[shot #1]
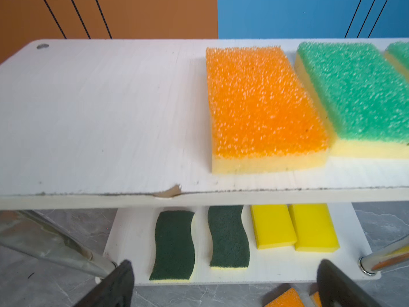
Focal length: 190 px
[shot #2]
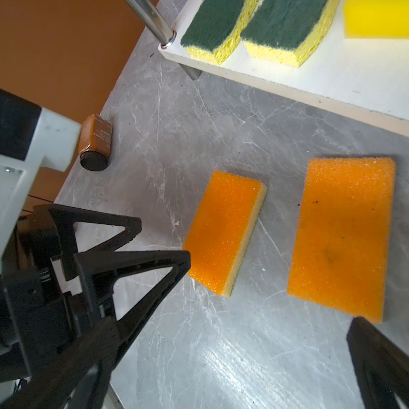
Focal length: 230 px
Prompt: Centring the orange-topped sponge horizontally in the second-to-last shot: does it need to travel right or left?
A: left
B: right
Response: A: left

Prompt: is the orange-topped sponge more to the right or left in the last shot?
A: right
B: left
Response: A: right

